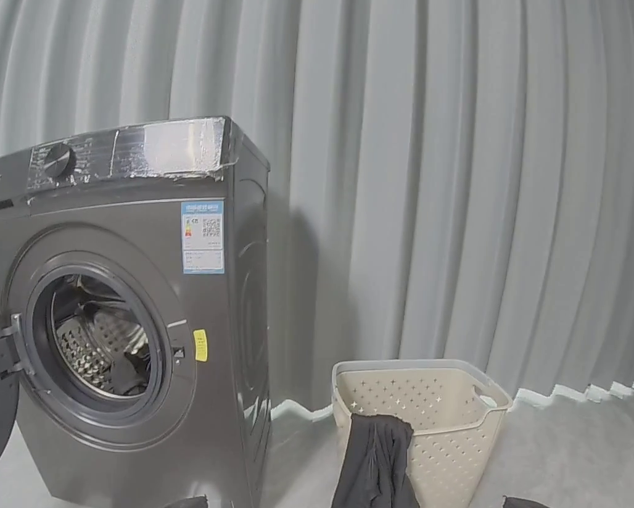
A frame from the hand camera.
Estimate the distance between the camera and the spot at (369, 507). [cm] 45.9
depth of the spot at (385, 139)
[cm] 102.6
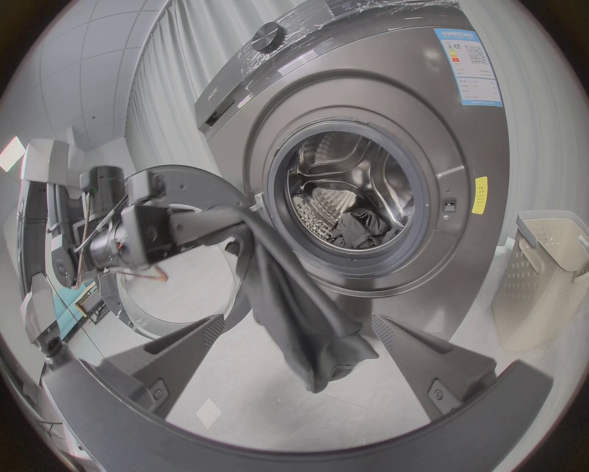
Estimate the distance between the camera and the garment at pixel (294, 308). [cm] 16.1
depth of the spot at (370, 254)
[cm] 36.8
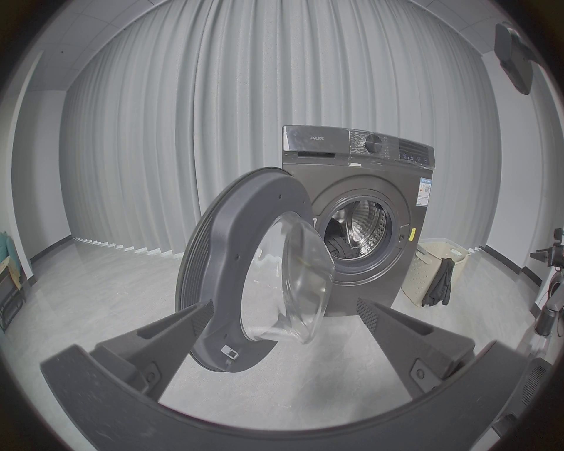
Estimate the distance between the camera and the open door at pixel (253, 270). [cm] 22.2
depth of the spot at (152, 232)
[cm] 119.0
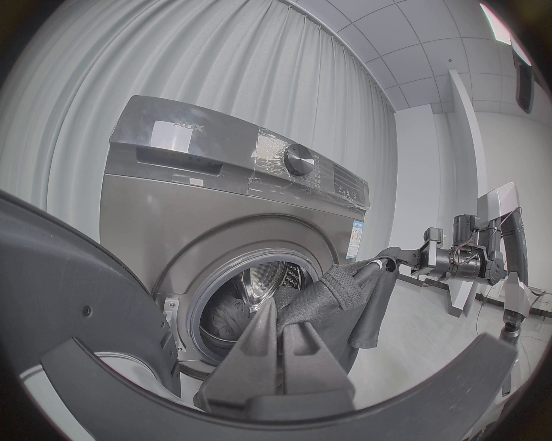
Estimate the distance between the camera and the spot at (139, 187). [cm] 15.3
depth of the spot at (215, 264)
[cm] 22.9
